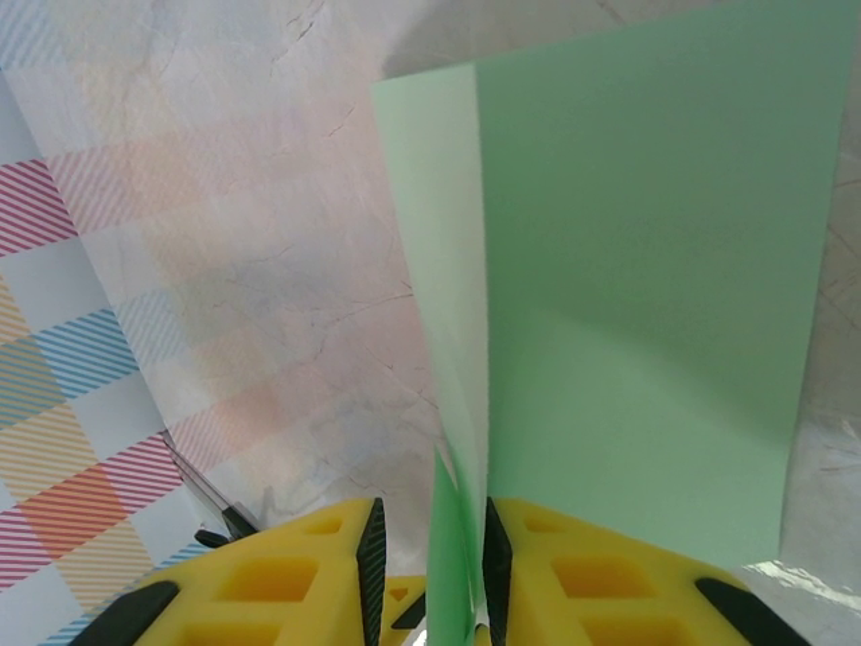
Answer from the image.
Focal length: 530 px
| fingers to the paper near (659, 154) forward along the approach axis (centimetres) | 2.5 |
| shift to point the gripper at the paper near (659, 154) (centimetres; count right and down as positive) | 3.8, -5.9 |
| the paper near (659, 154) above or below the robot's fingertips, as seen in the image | above |
